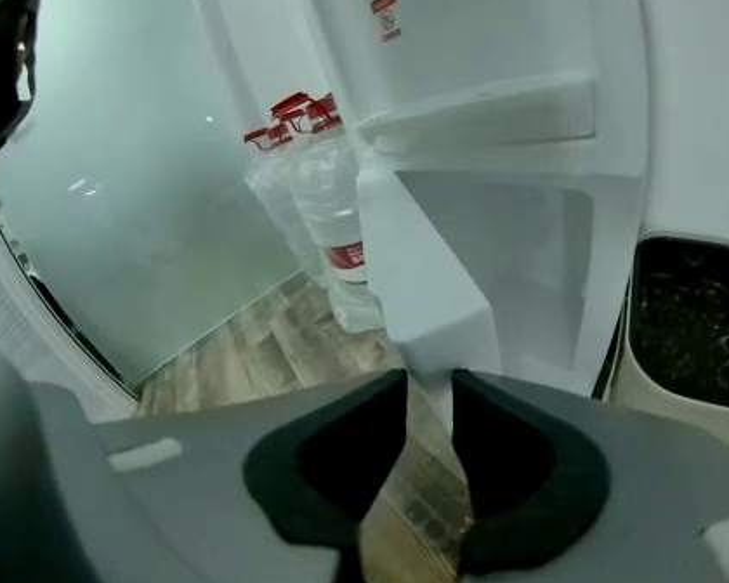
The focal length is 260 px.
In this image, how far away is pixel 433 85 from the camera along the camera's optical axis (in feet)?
0.580

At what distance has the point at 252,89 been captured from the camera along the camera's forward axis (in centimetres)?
67.7

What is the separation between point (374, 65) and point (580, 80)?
0.206 m

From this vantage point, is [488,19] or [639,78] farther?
[488,19]

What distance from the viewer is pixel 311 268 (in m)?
0.823

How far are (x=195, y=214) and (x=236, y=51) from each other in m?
0.524

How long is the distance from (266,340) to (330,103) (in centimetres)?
66.8

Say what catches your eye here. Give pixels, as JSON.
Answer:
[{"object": "dark-lined bin", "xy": [707, 318]}]

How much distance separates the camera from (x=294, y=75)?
69.5 centimetres

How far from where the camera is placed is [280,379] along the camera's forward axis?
678 millimetres

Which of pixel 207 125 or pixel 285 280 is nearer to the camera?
pixel 207 125

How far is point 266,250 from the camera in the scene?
0.938 meters

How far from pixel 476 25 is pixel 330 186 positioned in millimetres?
355

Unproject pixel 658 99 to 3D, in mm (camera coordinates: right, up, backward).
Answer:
(354, 226, -137)

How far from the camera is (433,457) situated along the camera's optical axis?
1.282ft

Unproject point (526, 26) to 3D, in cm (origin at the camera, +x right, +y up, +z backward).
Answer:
(9.2, 16.3, -9.0)

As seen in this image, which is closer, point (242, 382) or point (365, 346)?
point (365, 346)

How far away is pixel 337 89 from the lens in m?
0.241
